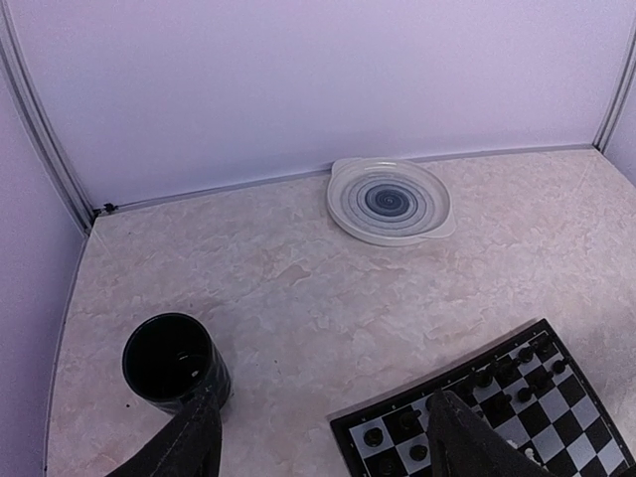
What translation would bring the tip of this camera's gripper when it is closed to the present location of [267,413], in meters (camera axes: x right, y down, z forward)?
(-0.053, 0.125, 0.227)

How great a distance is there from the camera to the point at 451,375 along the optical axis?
12.78 inches

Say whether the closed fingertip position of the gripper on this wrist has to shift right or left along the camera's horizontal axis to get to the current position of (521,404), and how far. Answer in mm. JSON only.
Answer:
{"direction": "right", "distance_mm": 206}

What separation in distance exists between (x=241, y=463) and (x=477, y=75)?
66.6 cm

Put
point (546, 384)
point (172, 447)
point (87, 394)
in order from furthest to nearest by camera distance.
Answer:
point (87, 394) → point (546, 384) → point (172, 447)

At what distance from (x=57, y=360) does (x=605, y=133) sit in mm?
1231

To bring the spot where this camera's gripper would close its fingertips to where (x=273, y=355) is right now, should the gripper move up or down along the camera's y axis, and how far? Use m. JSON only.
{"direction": "down", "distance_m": 0.076}

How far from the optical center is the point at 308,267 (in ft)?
1.476

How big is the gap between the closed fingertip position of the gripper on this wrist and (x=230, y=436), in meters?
0.271

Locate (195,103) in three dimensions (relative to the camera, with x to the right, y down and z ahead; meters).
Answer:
(-0.187, -0.204, 0.482)

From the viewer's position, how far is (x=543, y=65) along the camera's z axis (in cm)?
52.9

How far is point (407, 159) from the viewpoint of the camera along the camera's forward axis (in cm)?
63.5

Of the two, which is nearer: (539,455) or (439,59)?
(539,455)

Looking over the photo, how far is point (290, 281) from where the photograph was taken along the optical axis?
1.431 feet

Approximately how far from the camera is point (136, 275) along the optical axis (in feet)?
1.469

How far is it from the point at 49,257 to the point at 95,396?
0.249 metres

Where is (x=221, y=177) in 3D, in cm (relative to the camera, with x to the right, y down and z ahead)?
(-17.1, -10.7, 59.0)

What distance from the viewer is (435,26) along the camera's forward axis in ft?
1.508

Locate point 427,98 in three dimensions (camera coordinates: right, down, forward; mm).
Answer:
(187, -242, 555)

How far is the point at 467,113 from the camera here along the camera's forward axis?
1.936 feet

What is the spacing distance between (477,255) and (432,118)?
10.86 inches

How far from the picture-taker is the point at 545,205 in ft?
1.716

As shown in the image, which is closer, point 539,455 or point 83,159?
point 539,455

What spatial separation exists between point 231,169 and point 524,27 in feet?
1.919

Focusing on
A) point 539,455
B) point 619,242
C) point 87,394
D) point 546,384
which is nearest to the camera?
point 539,455

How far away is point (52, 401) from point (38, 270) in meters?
0.198

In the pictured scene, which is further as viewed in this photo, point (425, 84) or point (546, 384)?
point (425, 84)
